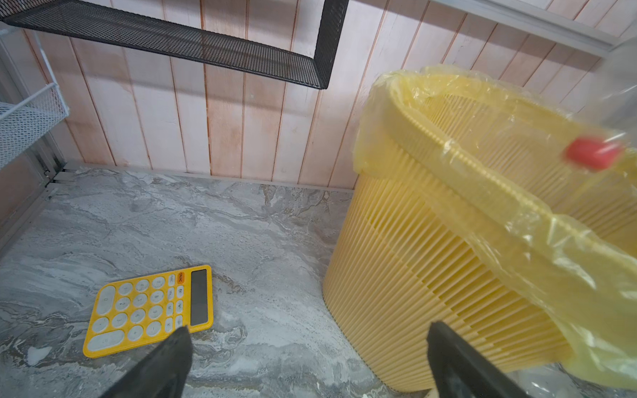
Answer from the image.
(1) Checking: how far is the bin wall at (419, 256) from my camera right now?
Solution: 19.5 cm
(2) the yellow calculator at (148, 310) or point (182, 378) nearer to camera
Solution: point (182, 378)
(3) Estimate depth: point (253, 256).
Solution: 39.9 cm
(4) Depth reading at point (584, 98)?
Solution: 52.9 cm
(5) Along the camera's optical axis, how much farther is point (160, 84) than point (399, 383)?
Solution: 9.9 cm
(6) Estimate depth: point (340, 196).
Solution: 55.2 cm
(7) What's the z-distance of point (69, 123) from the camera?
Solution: 41.6 cm
